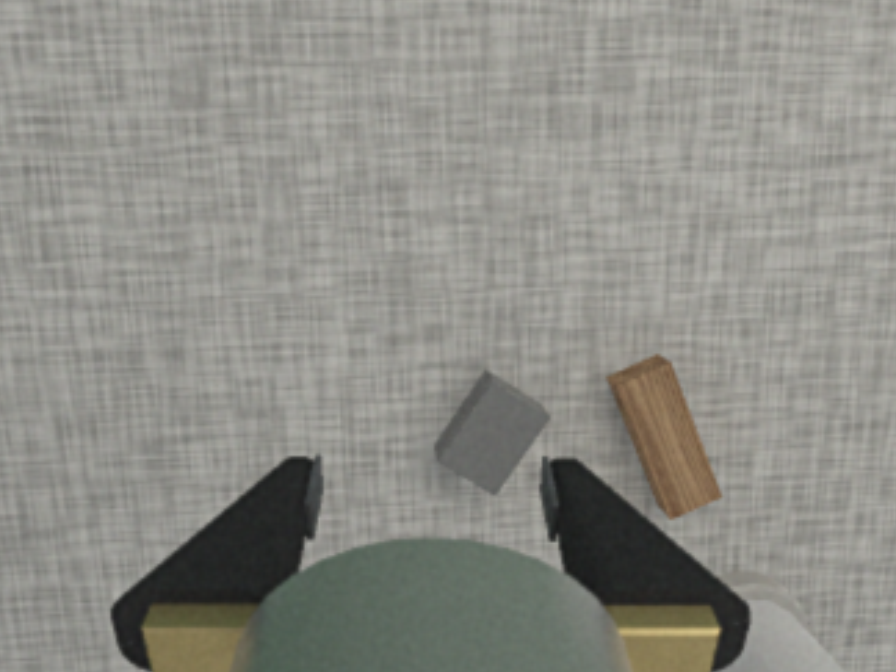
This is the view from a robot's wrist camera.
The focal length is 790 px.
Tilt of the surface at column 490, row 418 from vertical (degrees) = 89
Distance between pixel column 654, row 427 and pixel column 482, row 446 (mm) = 108
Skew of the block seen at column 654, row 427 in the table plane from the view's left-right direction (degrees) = 67
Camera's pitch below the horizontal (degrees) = 77
